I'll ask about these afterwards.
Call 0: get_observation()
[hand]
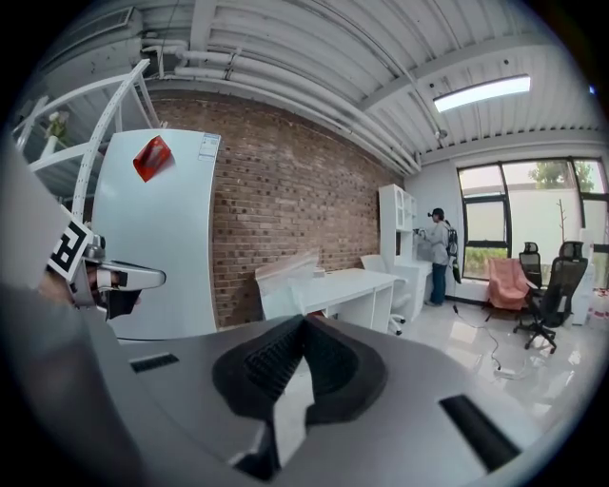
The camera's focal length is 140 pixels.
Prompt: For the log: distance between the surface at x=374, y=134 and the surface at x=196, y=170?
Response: They're about 2.23 m apart.

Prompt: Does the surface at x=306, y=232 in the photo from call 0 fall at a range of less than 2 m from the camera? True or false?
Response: true

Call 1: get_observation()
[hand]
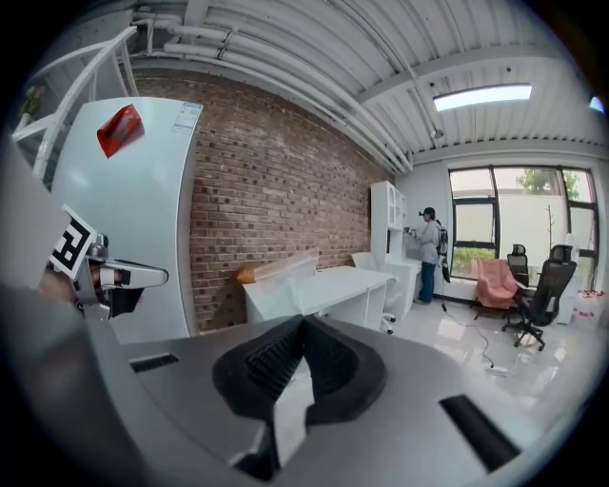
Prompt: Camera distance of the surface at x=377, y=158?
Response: It's roughly 2.22 m from the lens.

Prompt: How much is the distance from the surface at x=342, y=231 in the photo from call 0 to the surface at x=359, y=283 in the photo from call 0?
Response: ~0.75 m

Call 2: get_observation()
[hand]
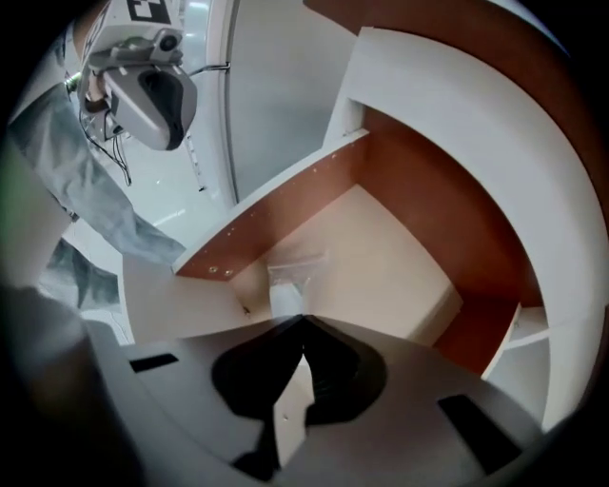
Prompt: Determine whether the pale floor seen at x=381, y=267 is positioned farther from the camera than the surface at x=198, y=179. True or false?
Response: false

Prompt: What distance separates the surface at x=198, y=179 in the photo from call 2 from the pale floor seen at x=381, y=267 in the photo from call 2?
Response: Somewhere around 0.68 m.

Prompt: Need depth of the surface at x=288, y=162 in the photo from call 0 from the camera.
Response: The surface at x=288, y=162 in the photo from call 0 sits about 1.28 m away.

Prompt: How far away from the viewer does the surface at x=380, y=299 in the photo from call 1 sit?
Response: Maybe 1.27 m.

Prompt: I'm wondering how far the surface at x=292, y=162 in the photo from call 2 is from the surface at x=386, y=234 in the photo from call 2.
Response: I'd say 0.52 m.

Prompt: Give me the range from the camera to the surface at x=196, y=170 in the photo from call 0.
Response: I'd estimate 0.43 m.

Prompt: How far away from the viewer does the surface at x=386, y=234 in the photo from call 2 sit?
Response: The surface at x=386, y=234 in the photo from call 2 sits about 0.19 m away.

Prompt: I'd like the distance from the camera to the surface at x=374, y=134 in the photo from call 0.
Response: 1.61 m, roughly.

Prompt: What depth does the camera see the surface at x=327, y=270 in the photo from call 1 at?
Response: 1.44 m or so.

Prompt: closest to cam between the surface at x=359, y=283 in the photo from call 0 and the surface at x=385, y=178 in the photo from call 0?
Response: Looks like the surface at x=359, y=283 in the photo from call 0.

